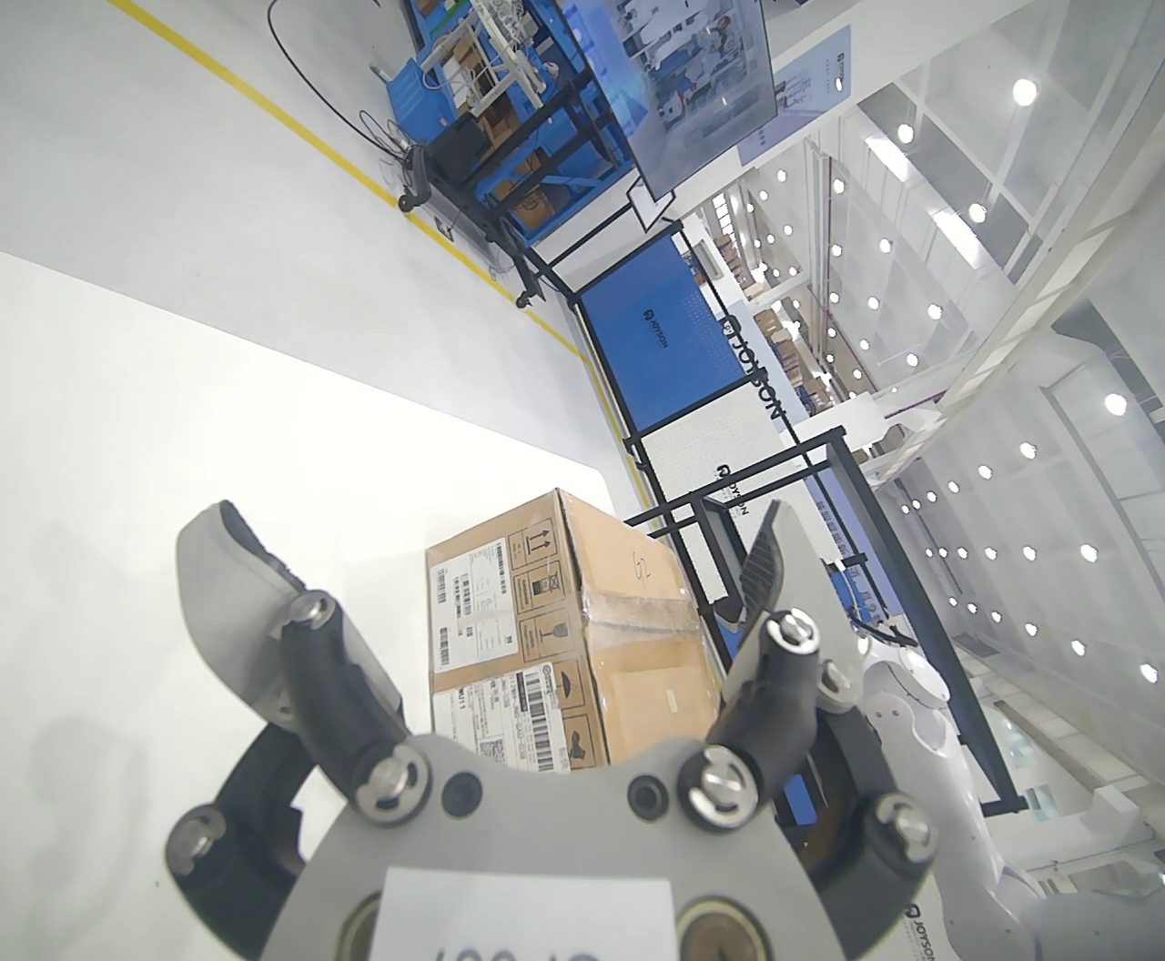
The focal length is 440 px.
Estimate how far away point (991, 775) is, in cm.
72.8
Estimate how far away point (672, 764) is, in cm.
6.1
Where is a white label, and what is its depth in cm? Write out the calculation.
Position in the image: (471, 589)
Opposite edges: (465, 553), (476, 663)
Span in the image = √((476 - 465)² + (663 - 553)²) = 111 px
Actual span ≈ 9.7 cm
Depth = focal length × actual span / span in the image = 440 × 9.7 / 111 = 38.5 cm
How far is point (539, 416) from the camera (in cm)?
243.1
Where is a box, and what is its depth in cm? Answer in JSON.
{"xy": [568, 652], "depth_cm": 32.3}
